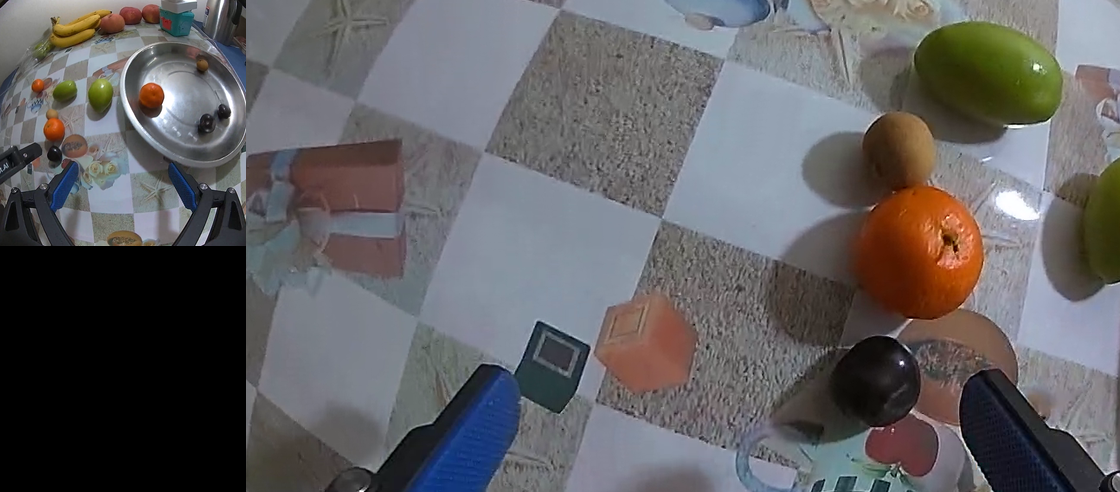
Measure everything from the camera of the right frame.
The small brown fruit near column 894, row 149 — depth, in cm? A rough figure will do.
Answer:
16 centimeters
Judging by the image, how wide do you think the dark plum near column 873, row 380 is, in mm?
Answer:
27 millimeters
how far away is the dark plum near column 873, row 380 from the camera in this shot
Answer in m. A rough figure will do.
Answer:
0.14 meters
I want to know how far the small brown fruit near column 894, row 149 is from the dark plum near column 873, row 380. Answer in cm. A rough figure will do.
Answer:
7 centimeters
